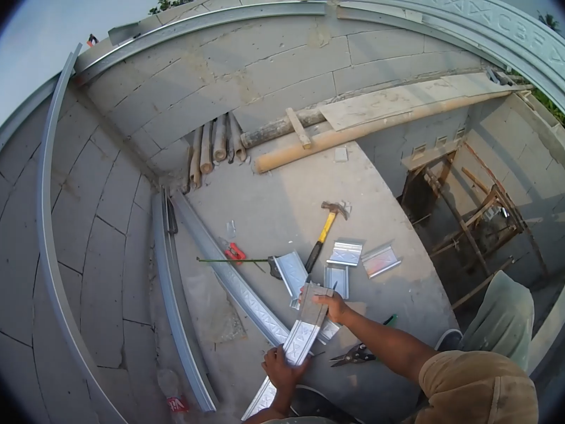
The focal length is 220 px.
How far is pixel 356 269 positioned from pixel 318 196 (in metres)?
0.313

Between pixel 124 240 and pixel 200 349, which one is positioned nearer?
pixel 200 349

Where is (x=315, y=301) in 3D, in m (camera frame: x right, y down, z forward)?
(0.079, 0.217, 0.493)

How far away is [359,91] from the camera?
1.089 metres

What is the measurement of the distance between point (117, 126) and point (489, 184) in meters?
3.051

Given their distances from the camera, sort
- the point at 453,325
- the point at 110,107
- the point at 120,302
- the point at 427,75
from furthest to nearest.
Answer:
1. the point at 427,75
2. the point at 110,107
3. the point at 120,302
4. the point at 453,325

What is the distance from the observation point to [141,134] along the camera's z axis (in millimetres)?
952

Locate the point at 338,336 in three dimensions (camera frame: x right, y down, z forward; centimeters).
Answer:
(16.4, 37.5, 55.8)

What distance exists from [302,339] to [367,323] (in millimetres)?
201

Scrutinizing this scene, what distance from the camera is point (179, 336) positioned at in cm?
67.2

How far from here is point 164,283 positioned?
77.0 centimetres

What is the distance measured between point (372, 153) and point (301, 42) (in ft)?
3.412

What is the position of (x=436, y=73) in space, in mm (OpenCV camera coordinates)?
(1148, -1036, 1063)

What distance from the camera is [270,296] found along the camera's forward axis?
0.689 meters

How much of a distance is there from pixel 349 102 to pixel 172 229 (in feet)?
3.519

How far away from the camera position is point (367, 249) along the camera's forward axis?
0.667 metres

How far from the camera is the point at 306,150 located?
0.903 m

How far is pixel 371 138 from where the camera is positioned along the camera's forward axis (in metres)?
1.463

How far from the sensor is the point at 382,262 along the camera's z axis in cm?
62.3

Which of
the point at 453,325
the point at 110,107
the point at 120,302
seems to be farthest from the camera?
the point at 110,107

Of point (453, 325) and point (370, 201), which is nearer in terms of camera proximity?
point (453, 325)

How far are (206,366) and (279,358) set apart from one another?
35.9cm

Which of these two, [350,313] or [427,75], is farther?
[427,75]
